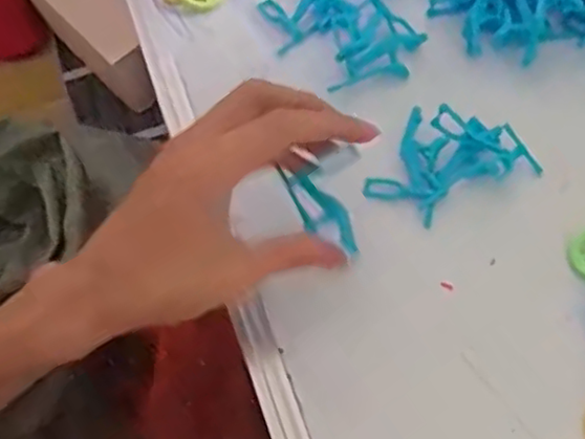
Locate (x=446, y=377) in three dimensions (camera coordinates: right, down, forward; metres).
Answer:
(0.077, 0.079, 0.332)

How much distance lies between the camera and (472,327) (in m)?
0.34

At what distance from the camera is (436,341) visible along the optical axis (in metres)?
0.34

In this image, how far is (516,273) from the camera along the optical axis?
352 mm

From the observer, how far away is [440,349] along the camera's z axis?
1.103ft

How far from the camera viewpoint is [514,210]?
36.7 cm

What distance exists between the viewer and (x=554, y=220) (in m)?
0.36

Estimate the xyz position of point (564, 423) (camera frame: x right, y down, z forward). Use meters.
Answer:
(0.131, 0.098, 0.316)

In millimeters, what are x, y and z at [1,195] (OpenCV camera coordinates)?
(-340, -27, 834)

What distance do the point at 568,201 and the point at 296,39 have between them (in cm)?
19.5

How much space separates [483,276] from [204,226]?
0.15 m

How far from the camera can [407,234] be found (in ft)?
1.19

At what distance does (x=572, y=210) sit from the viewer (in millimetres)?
364

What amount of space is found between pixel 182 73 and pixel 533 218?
0.23 meters

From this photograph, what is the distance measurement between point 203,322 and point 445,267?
127mm

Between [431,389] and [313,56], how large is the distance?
21.2 cm

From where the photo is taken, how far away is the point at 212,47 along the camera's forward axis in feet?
1.46

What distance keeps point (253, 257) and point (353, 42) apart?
16.8 centimetres
